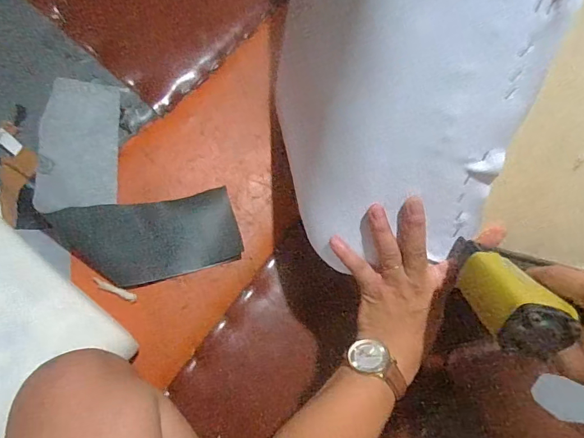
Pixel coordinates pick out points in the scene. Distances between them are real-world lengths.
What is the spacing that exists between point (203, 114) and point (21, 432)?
48.1 cm

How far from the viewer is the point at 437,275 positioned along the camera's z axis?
0.456 m

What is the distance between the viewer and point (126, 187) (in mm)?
593

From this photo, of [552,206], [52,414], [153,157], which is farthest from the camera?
[153,157]

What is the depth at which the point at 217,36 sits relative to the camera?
0.695m

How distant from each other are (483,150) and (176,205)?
1.297 ft

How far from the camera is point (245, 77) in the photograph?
0.688m

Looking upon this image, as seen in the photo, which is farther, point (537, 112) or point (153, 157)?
point (153, 157)

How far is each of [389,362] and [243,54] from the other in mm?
522

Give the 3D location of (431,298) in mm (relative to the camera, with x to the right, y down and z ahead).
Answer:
(137, 81, 450)

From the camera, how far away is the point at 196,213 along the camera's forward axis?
0.610m

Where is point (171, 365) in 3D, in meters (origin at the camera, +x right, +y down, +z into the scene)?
(-0.170, 0.204, 0.568)

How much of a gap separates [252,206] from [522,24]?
1.277 ft

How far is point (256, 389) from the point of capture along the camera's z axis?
587 mm

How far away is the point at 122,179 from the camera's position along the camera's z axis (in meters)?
0.600

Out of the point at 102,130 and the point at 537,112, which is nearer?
the point at 537,112

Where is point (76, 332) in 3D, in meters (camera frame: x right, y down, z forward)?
(-0.263, 0.137, 0.482)

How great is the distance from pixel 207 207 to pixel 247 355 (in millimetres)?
221

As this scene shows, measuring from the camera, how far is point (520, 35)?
351 millimetres

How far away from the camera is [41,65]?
0.635 metres

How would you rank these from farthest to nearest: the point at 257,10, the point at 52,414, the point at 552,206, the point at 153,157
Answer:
the point at 257,10 > the point at 153,157 > the point at 552,206 > the point at 52,414

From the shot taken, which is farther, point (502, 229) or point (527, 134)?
point (502, 229)

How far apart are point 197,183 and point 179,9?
317 mm
